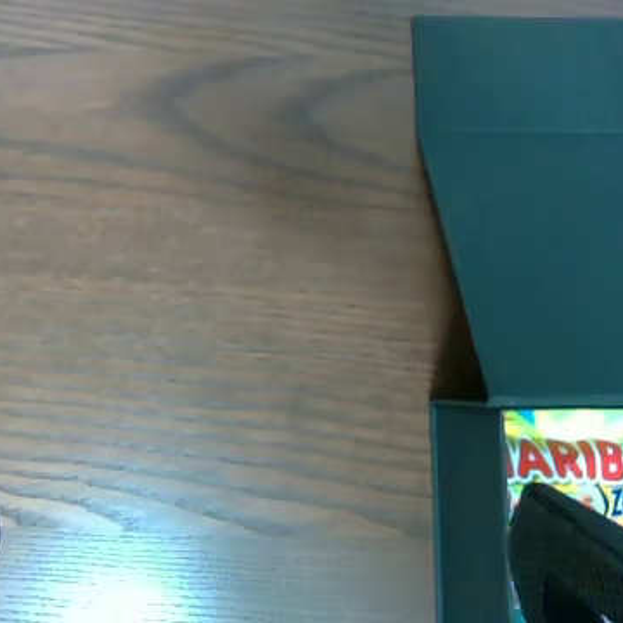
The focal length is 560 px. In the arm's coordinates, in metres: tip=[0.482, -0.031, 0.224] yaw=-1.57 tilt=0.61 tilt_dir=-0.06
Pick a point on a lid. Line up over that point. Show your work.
Lid: at (618, 222)
Where the gripper would land: (232, 431)
Offset right in the image ≈ 0.213 m
Offset up in the image ≈ 0.118 m
Image right, in the arm's axes = (cos(yaw), sin(yaw)) = (cos(-1.57), sin(-1.57)) = (0.001, -1.000)
Image up, in the arm's axes = (-sin(yaw), cos(yaw)) = (1.000, 0.001)
Move = offset right × image right + offset up × image up = 0.213 × (0.001, -1.000) + 0.118 × (1.000, 0.001) = (0.118, -0.213) m
New position = tip + move = (0.482, -0.031) + (0.118, -0.213) = (0.600, -0.244) m
Length of the move = √(0.118² + (-0.213)²) = 0.244 m
Lined up to begin with (within 0.02 m)? 0.244 ≥ 0.02, so no
